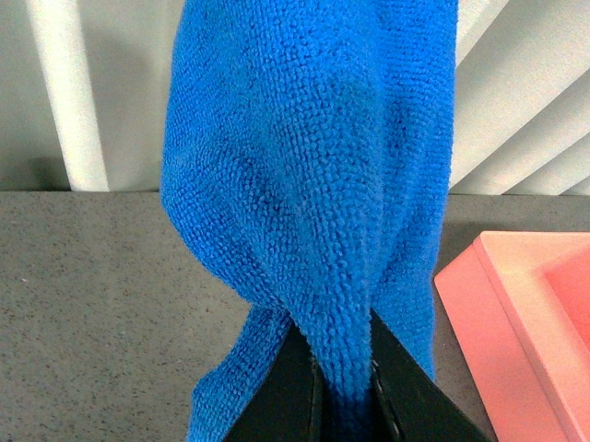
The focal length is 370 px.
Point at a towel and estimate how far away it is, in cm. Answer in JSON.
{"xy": [305, 183], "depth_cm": 7.9}
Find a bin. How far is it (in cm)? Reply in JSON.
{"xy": [515, 314], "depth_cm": 36.0}
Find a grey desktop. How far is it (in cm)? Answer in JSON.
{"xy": [92, 304], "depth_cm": 33.9}
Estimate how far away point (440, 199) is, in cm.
12.7
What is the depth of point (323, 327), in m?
0.070
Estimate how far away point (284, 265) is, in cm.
7.9
